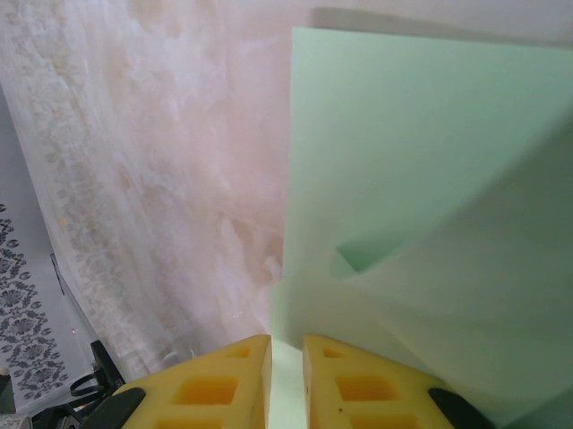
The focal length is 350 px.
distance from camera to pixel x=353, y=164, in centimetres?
Roughly 6.7 centimetres.

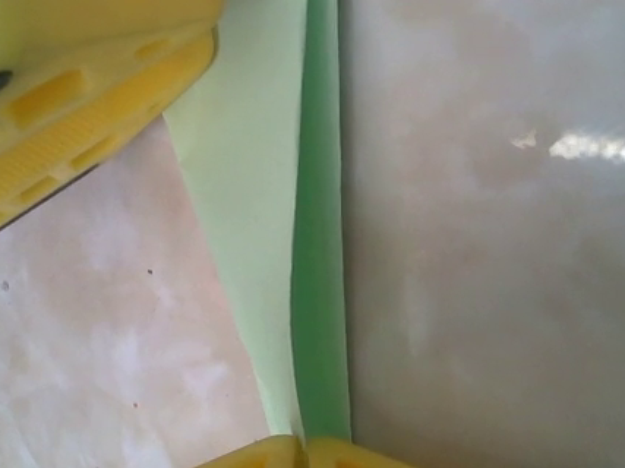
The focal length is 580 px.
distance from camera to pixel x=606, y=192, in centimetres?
Roughly 6.8 centimetres.

